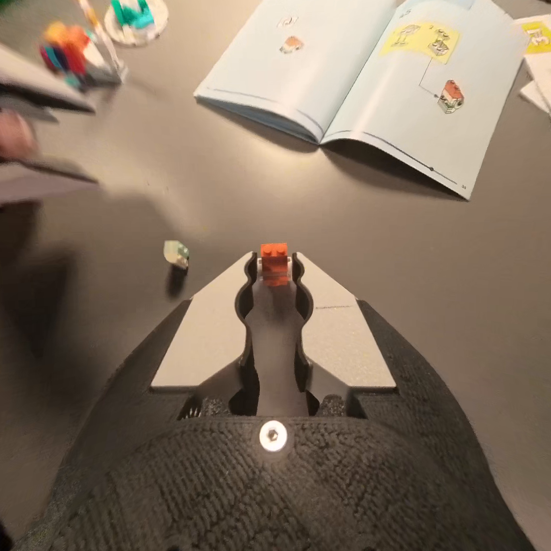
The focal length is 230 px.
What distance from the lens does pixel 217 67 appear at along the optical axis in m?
0.214

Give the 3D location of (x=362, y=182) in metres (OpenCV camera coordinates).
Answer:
(0.068, -0.073, 0.180)

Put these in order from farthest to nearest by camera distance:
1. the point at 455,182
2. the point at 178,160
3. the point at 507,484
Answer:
the point at 178,160 > the point at 455,182 > the point at 507,484

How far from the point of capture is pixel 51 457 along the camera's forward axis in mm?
146

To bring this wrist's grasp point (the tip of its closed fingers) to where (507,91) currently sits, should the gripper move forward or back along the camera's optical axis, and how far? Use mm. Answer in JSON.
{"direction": "forward", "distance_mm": 36}

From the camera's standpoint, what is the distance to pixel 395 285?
0.159 metres

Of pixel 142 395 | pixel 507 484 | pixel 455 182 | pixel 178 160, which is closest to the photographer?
pixel 142 395

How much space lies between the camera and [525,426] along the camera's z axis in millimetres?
134

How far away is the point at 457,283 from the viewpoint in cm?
15.7

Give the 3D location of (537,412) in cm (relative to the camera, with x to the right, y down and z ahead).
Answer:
(15.3, 8.0, 13.5)

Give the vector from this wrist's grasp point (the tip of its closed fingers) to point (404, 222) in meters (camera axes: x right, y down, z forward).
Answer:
(0.095, -0.026, 0.017)

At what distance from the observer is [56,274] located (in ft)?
0.578

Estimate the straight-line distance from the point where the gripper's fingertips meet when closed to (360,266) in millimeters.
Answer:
62

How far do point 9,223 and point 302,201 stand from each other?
0.240m

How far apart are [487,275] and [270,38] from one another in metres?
0.270

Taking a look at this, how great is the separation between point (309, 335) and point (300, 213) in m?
0.119

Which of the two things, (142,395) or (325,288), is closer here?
(142,395)

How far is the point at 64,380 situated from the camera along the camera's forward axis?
0.515 ft

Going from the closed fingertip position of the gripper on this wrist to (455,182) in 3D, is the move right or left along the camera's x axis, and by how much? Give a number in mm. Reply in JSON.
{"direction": "right", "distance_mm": 134}

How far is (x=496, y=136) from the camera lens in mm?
183

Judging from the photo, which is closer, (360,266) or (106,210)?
(360,266)

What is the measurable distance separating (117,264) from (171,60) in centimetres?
20.5

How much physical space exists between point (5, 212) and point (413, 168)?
32.6 centimetres

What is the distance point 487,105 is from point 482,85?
0.017 meters

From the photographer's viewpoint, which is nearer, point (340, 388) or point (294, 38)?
point (340, 388)

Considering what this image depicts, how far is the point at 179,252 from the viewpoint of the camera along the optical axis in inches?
6.30

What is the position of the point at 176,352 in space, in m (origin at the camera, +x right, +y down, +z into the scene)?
(-0.031, 0.024, 0.073)
